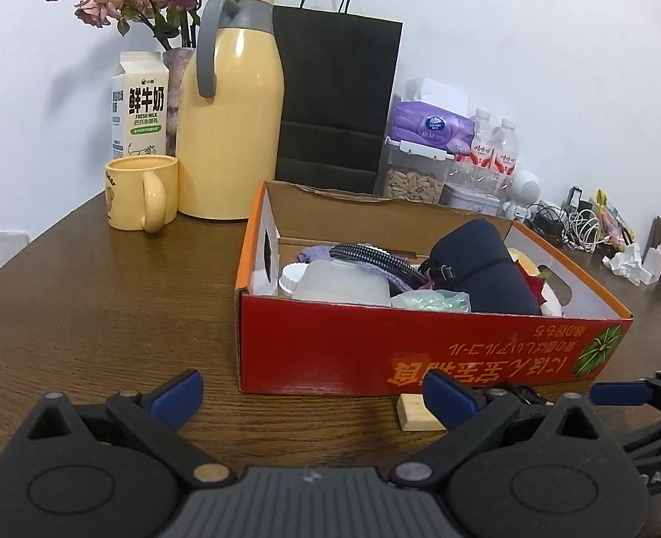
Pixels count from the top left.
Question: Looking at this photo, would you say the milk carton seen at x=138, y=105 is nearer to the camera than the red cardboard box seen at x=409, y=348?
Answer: no

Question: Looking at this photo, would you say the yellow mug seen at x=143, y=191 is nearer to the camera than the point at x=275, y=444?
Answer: no

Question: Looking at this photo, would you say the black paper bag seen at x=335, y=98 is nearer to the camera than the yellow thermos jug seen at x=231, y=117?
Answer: no

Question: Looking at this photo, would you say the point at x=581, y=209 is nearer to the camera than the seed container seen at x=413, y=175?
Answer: no

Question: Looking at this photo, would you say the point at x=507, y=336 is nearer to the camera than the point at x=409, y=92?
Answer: yes

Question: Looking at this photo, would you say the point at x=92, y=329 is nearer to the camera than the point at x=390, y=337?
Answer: no

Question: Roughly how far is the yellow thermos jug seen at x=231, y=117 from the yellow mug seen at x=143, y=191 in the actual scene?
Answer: 5.2 inches

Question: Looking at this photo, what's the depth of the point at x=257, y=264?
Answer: 8.1 inches

